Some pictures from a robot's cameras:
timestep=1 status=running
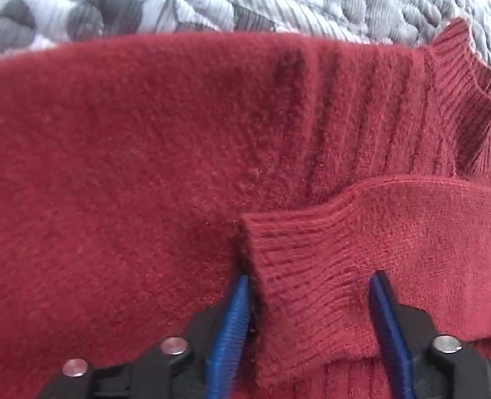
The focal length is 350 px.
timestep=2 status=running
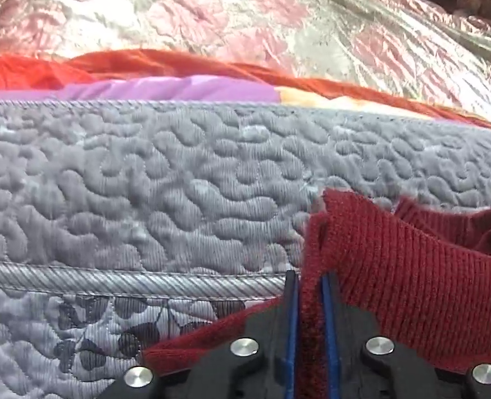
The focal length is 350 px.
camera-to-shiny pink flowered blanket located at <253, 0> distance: 78.1 cm.
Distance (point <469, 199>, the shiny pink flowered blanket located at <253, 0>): 74.8 cm.
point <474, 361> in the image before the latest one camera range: 6.1 cm.
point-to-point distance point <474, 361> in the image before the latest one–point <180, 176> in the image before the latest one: 10.4 cm.
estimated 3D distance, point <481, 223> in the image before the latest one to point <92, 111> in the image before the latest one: 27.3 cm.
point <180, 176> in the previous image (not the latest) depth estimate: 11.8 cm.
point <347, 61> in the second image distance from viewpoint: 73.1 cm.
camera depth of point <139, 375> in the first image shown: 7.0 cm.
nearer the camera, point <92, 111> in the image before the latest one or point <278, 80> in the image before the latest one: Point <92, 111> in the image before the latest one.
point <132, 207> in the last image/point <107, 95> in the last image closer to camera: Point <132, 207> in the last image.
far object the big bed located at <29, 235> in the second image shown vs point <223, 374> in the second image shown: The big bed located at <29, 235> in the second image shown.
